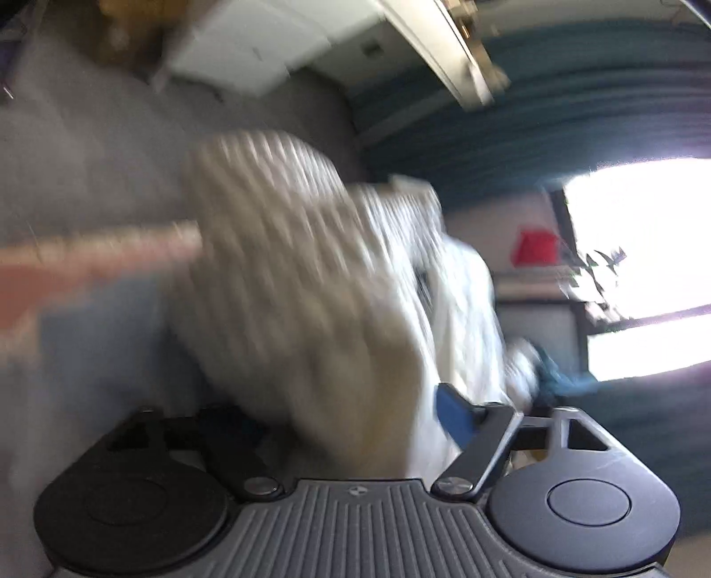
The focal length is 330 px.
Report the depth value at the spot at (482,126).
approximately 139.5 centimeters

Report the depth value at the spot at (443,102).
approximately 142.3 centimeters

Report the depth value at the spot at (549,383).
approximately 131.1 centimeters

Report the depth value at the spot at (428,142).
approximately 154.2 centimeters

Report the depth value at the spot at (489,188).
approximately 145.2 centimeters

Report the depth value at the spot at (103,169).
approximately 59.0 centimeters

